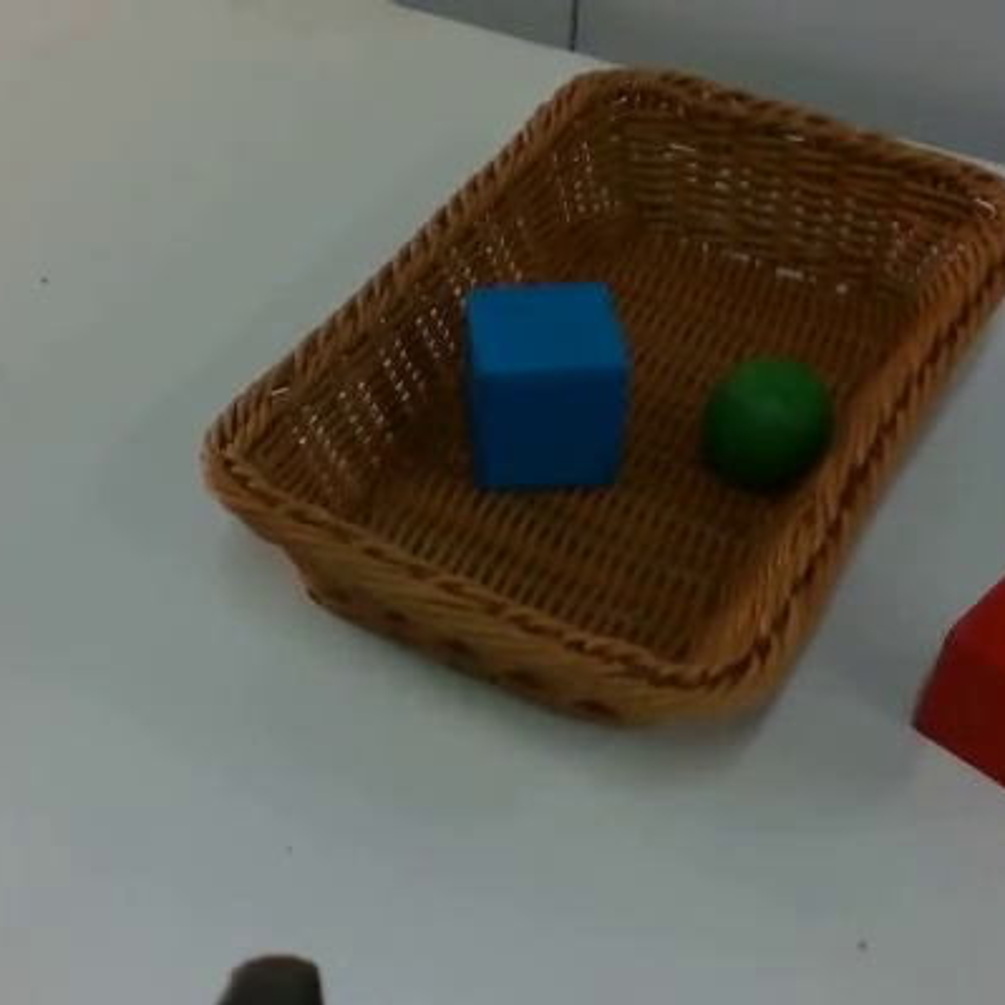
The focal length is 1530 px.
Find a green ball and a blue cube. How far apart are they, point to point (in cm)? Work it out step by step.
Green ball: pixel (772, 416), depth ≈ 51.6 cm
Blue cube: pixel (547, 351), depth ≈ 50.3 cm
Difference across the image ≈ 7.9 cm
Depth difference = 51.6 - 50.3 = 1.3 cm
Straight-line distance = √(difference across the image² + depth difference²) = √(7.9² + 1.3²) = 8.0 cm
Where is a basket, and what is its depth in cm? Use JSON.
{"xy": [749, 225], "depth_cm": 62.3}
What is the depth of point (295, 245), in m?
0.659
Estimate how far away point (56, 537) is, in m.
0.544
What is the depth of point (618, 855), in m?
0.457
